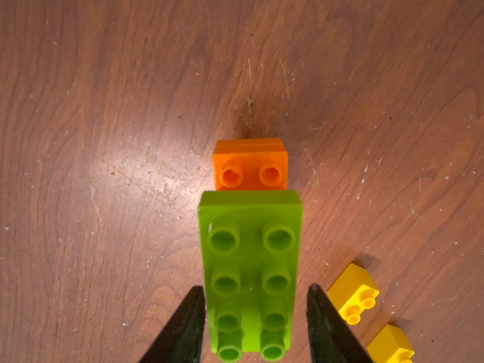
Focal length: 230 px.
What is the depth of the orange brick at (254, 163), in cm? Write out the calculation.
Physical size ≈ 3.3 cm
Edge pixels: (213, 165), (287, 163)
Apparent size = √((287 − 213)² + (165 − 163)²) = 74 px
Depth = focal length × physical size ÷ apparent size = 230 × 3.3 ÷ 74 = 10.3 cm
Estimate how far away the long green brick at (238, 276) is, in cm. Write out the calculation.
Physical size ≈ 3.2 cm
Edge pixels: (204, 277), (297, 275)
Apparent size = √((297 − 204)² + (277 − 275)²) = 93 px
Depth = focal length × physical size ÷ apparent size = 230 × 3.2 ÷ 93 = 7.9 cm
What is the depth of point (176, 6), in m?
0.11
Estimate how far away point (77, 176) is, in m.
0.14
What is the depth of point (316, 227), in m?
0.16
